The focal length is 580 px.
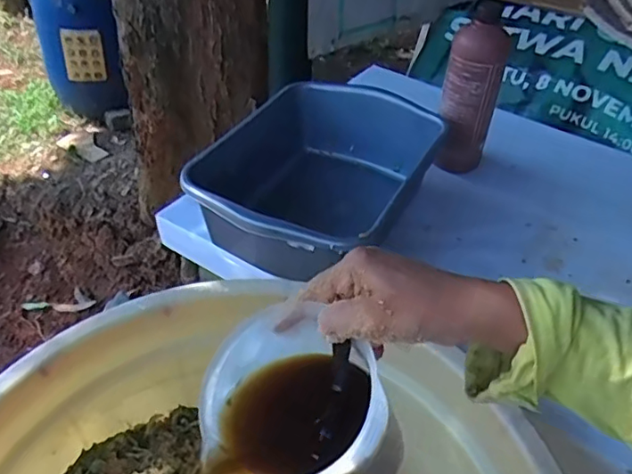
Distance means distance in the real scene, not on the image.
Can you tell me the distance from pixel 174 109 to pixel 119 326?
99.3 cm

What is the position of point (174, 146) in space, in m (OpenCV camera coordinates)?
(-0.379, -0.242, 1.548)

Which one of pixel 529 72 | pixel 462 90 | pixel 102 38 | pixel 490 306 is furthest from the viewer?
pixel 102 38

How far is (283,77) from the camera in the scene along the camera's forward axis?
1480mm

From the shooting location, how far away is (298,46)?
1.42m

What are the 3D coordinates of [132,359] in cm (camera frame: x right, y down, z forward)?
(-19.2, 12.8, 60.7)

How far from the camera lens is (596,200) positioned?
83.3cm

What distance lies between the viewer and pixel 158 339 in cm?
61.1

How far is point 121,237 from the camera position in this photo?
5.710 feet

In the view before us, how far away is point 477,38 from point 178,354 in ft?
1.75

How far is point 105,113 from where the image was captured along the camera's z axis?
226.4 centimetres

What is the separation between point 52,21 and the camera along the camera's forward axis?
2078mm

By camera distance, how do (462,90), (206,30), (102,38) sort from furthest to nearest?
(102,38)
(206,30)
(462,90)

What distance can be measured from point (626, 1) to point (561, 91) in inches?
7.72

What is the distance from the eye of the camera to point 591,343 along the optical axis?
0.33 meters

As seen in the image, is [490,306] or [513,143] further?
[513,143]

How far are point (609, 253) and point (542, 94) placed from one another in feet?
1.66

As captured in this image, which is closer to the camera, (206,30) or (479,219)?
(479,219)

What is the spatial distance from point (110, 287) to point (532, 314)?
1644 mm

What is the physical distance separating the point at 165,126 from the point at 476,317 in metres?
1.32

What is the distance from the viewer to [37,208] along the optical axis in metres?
1.91

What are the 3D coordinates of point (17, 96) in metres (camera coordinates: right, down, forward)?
(-1.246, -0.586, 2.418)

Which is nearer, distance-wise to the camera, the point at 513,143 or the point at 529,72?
the point at 513,143
